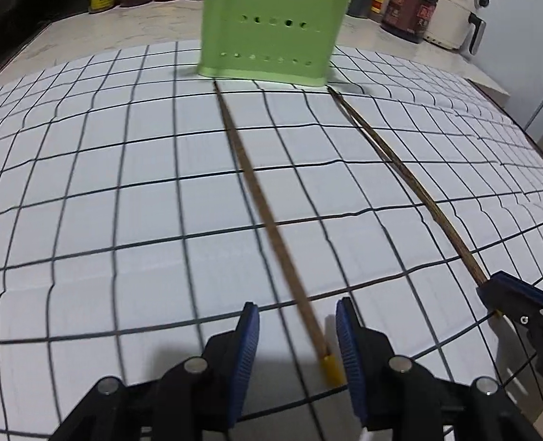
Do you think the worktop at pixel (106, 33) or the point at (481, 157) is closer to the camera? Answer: point at (481, 157)
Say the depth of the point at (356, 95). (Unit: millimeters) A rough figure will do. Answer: 285
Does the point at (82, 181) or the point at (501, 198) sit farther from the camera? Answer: point at (501, 198)
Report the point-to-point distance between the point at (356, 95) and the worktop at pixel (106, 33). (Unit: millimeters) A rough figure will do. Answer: 435
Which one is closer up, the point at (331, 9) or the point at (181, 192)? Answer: point at (181, 192)
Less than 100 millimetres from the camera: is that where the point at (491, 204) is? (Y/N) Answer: N
